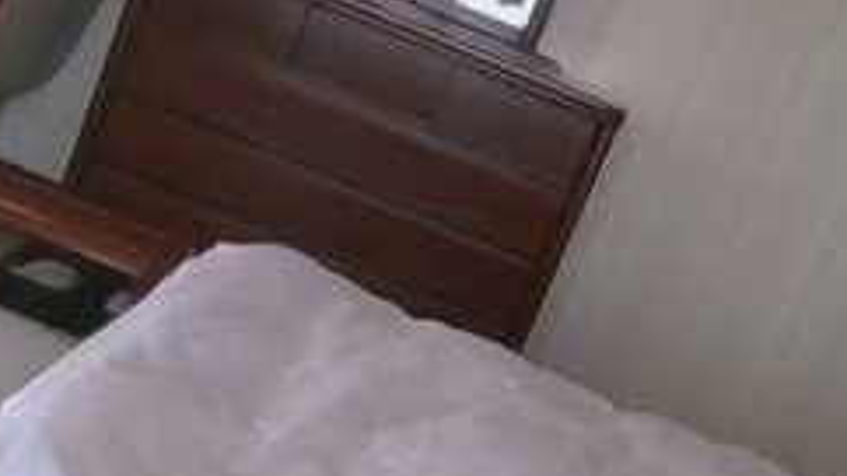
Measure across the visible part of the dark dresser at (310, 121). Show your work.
True size ≈ 111.0 cm
Edges: (114, 52), (576, 215)
Size in the image = sqrt((576 - 114)^2 + (215 - 52)^2) = 490 px
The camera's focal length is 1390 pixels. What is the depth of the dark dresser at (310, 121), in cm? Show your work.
Distance from the camera = focal length * true size / size in the image = 1390 * 111.0 / 490 = 314.9 cm
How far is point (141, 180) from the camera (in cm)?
317.3
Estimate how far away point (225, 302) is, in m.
1.419
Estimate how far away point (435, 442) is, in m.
1.288
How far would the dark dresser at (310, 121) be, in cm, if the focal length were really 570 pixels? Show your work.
Distance from the camera = focal length * true size / size in the image = 570 * 111.0 / 490 = 129.1 cm
